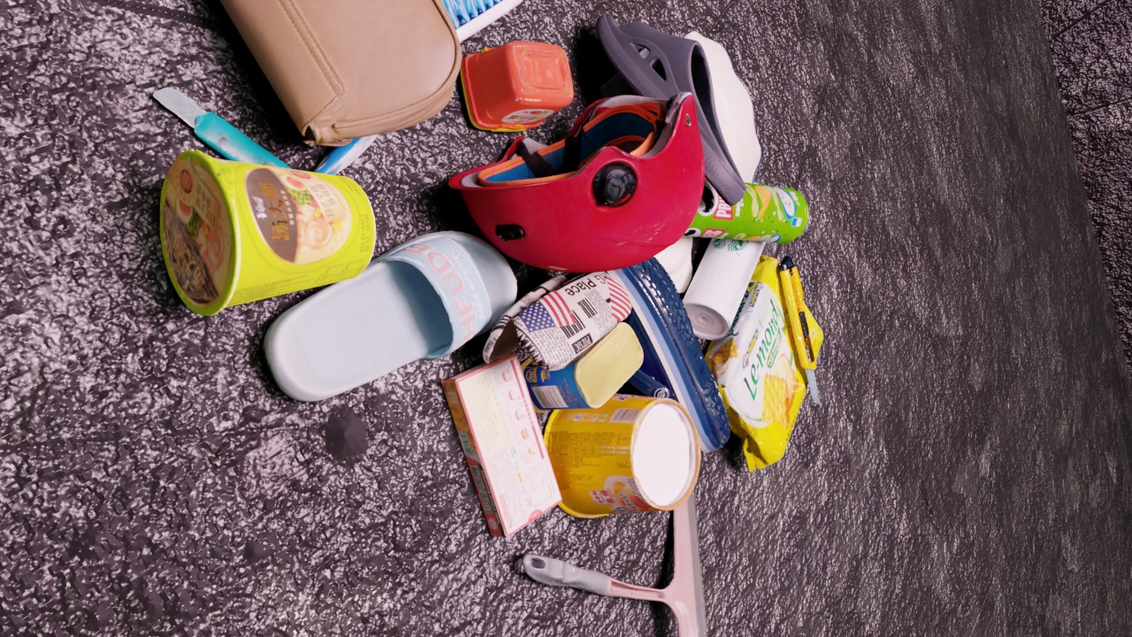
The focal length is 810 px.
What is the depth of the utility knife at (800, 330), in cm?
104.0
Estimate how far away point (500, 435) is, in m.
0.75
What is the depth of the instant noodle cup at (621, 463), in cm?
82.1
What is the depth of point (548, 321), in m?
0.73
